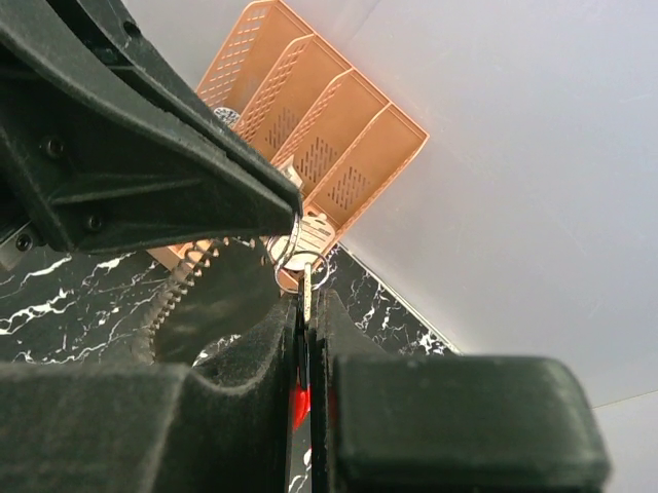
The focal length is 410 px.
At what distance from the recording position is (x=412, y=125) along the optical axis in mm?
644

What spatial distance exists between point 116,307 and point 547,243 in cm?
65.1

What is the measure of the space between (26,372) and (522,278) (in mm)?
766

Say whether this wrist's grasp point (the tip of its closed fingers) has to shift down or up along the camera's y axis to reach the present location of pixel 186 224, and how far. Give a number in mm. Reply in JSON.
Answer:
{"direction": "up", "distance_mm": 26}

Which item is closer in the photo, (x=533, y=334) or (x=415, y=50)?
(x=415, y=50)

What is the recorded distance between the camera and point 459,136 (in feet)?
2.118

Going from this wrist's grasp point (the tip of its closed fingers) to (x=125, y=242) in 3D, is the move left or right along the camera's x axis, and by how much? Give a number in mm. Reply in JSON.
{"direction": "left", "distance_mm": 66}

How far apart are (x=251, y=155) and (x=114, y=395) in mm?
120

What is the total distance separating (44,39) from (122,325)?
46.4cm

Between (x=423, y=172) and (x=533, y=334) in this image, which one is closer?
(x=423, y=172)

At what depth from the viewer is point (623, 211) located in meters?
0.586

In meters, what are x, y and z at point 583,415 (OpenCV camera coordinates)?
(0.020, 0.013, 0.032)

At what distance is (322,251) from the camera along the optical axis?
69.9 centimetres

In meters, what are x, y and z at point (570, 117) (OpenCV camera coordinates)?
(0.339, -0.188, 0.565)

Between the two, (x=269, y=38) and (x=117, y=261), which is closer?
(x=117, y=261)

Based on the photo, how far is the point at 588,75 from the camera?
1.754 ft

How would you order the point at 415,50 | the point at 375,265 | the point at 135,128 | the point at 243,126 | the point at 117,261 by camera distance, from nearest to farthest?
1. the point at 135,128
2. the point at 117,261
3. the point at 415,50
4. the point at 243,126
5. the point at 375,265

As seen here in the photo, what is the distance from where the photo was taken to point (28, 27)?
102 mm

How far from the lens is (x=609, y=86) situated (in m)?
0.530

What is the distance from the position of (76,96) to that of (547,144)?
2.079 feet

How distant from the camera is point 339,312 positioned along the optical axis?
0.113 m

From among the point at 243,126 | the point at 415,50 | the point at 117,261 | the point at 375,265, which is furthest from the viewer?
the point at 375,265

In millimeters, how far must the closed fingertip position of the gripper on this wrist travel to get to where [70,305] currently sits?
455

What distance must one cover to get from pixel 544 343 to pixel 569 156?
35.2cm

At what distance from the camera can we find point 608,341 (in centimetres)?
68.6

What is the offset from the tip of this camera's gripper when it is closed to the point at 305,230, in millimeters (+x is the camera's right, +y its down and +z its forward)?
(-35, -52, 575)

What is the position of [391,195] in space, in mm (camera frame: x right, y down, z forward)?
(113, -101, 747)
